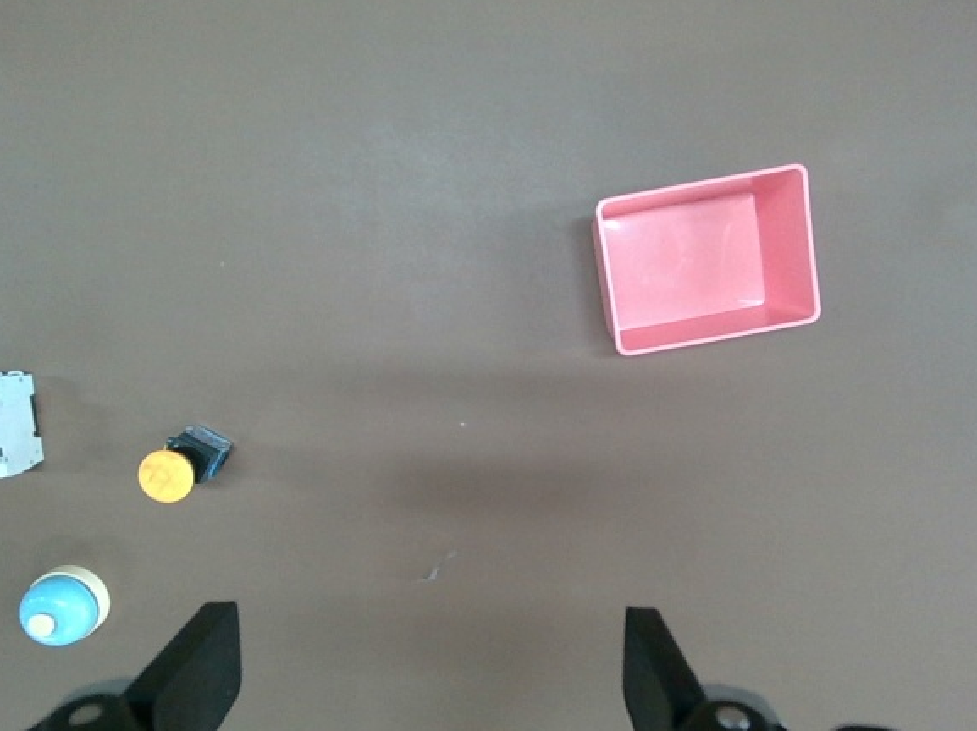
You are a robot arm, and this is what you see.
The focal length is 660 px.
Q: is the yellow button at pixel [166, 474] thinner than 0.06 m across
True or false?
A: true
